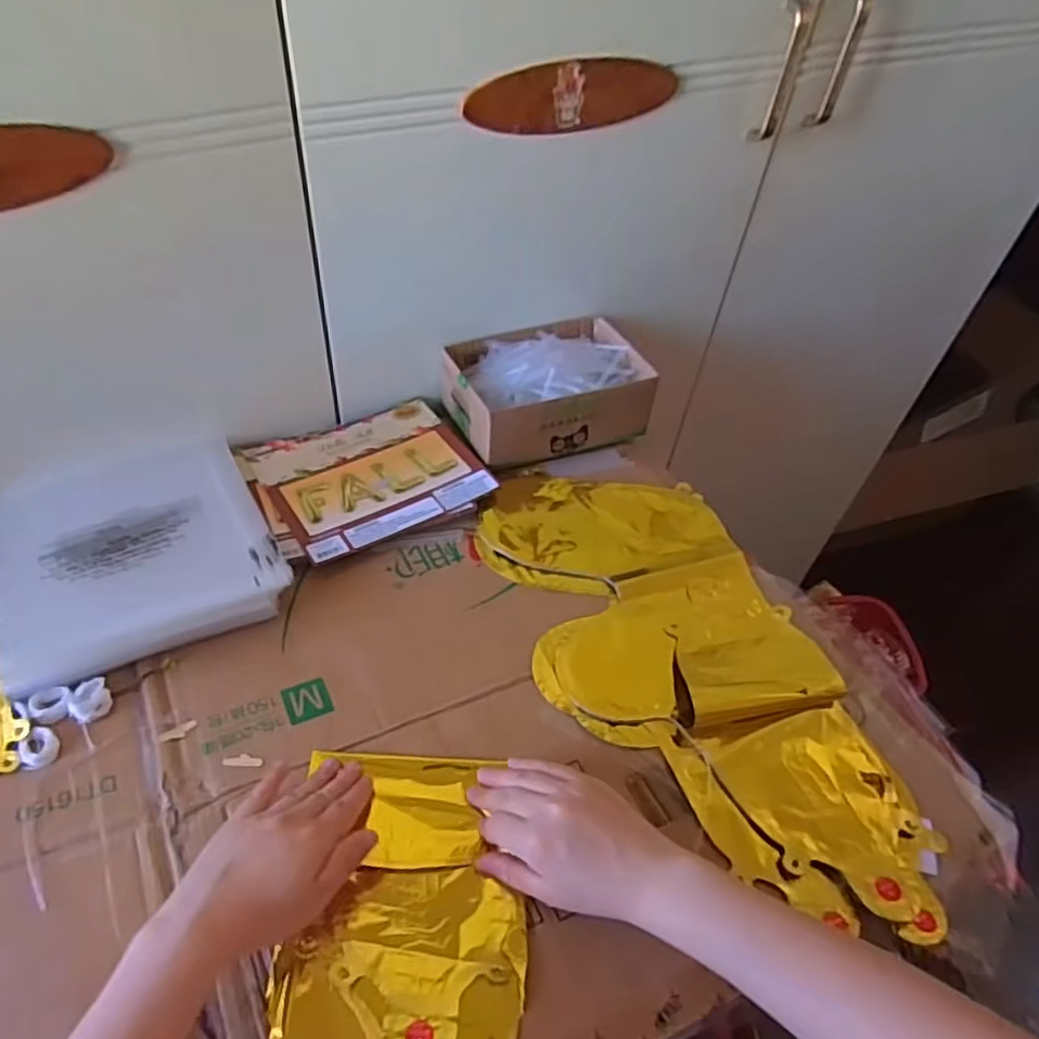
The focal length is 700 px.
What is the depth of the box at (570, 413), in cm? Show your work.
Opposite edges: (449, 413), (656, 370)
Physical span: about 21.4 cm
Span in pixels = sqrt((656 - 449)^2 + (413 - 370)^2) = 211 px
Depth = focal length * physical span / span in pixels = 700 * 21.4 / 211 = 71.0 cm
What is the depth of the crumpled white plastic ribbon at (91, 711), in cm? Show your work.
Opposite edges: (102, 677), (92, 750)
Physical span: about 5.4 cm
Span in pixels = sqrt((102 - 92)^2 + (750 - 677)^2) = 74 px
Depth = focal length * physical span / span in pixels = 700 * 5.4 / 74 = 51.1 cm
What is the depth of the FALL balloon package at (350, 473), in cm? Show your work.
Opposite edges: (261, 513), (467, 444)
Physical span: about 20.7 cm
Span in pixels = sqrt((467 - 261)^2 + (513 - 444)^2) = 217 px
Depth = focal length * physical span / span in pixels = 700 * 20.7 / 217 = 66.8 cm
